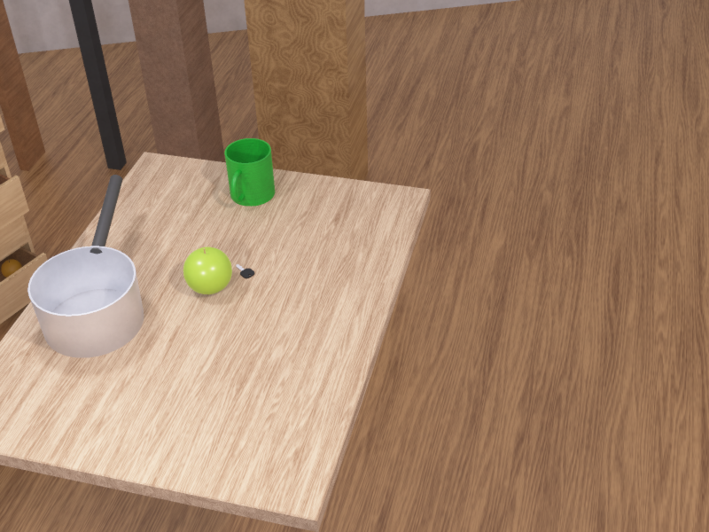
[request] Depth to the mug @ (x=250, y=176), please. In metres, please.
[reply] Looks like 1.79 m.
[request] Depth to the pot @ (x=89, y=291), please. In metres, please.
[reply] Looks like 1.65 m.
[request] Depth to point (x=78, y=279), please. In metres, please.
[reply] Looks like 1.64 m.
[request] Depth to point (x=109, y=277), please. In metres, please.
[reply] Looks like 1.64 m.
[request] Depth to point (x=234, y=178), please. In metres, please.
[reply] Looks like 1.77 m.
